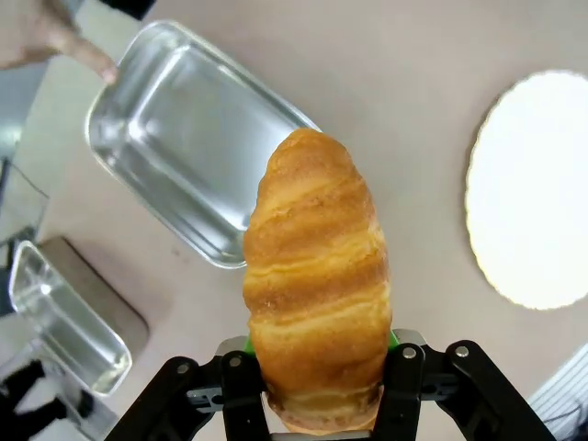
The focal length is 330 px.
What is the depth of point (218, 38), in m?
0.254
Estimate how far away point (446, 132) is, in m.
0.248
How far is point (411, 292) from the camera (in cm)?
28.7
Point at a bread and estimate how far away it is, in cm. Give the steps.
Location: (317, 284)
Endpoints: (244, 285), (389, 277)
Apparent size = √((389 - 244)² + (285 - 277)²) = 145 px
Real size ≈ 4.8 cm
Distance = focal length × real size / apparent size = 330 × 4.8 / 145 = 10.9 cm
